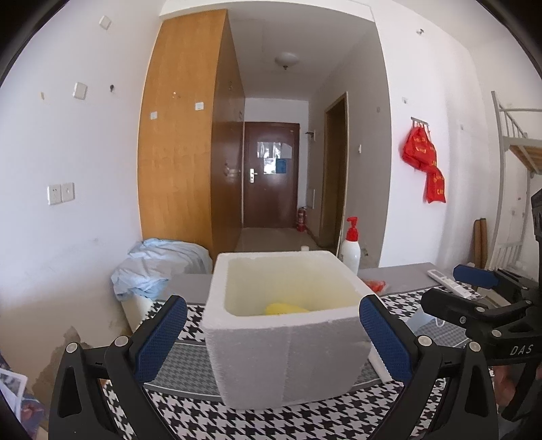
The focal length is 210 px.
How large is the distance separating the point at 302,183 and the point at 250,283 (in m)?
3.73

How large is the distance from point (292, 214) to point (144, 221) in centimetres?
297.0

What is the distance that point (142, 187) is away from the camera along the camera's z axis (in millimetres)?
1298

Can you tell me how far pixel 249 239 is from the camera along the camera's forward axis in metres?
3.30

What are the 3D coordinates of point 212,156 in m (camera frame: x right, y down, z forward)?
(-0.422, -0.563, 1.360)

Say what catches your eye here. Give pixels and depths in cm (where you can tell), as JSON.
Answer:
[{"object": "white foam box", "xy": [285, 325], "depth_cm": 16.1}, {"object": "yellow foam net", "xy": [286, 309]}]

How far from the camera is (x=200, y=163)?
129.3cm

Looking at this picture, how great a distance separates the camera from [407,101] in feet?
3.64

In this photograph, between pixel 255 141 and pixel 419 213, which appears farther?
pixel 255 141

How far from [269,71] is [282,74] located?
0.22 m

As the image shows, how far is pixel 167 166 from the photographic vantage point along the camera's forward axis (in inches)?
50.20

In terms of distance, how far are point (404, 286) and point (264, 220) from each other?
11.635 feet

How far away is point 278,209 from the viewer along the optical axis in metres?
3.95

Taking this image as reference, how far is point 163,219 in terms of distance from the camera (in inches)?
54.50

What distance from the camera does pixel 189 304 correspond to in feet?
1.43

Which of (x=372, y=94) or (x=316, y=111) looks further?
(x=316, y=111)

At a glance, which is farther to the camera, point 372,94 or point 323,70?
point 323,70

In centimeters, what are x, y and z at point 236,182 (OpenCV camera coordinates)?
(-51.3, -75.9, 291.0)
